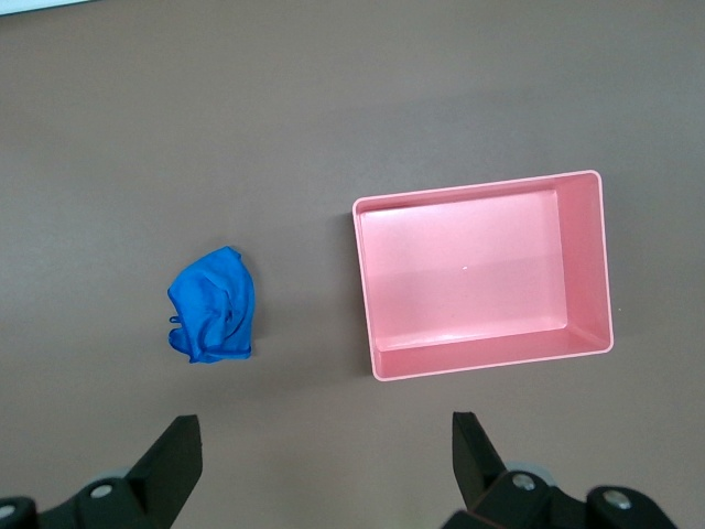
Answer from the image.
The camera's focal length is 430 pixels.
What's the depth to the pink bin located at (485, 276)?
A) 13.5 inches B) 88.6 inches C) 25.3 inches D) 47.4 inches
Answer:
C
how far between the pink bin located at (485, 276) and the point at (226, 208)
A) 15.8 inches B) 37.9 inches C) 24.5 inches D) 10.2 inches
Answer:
A
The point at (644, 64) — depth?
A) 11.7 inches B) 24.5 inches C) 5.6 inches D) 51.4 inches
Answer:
B
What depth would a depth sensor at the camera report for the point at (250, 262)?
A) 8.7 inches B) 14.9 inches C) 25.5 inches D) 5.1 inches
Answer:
C
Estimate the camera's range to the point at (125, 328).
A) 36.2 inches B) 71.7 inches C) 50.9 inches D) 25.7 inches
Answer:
D
